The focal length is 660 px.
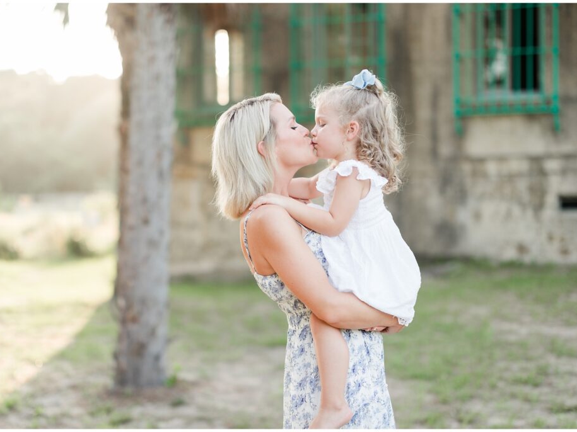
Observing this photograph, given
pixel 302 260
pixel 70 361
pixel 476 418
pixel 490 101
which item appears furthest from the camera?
pixel 490 101

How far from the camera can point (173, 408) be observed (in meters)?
5.11

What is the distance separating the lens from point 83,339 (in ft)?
24.4

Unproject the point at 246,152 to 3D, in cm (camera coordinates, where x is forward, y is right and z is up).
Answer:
(219, -14, 21)

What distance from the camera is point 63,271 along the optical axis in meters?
13.3

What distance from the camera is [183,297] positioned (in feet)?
30.5

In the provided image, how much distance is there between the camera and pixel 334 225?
223cm

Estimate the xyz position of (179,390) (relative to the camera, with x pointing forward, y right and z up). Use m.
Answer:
(5.50, -0.91, -1.45)

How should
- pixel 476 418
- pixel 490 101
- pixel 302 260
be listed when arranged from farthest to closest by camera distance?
pixel 490 101 > pixel 476 418 > pixel 302 260

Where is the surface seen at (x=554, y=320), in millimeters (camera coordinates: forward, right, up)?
(7029, 2829, -1109)

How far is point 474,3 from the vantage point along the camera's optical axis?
956 cm

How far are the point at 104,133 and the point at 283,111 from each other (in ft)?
107

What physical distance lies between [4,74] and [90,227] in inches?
552

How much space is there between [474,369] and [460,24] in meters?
5.87

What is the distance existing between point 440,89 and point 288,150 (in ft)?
26.5

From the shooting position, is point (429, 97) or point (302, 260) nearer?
point (302, 260)

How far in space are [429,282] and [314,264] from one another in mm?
7199

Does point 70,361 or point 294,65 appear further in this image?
point 294,65

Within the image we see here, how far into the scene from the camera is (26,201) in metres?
23.5

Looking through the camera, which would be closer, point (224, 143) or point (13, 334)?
point (224, 143)

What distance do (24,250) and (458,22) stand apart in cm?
1068

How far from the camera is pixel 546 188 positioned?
9463 millimetres

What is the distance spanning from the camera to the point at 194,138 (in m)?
10.3
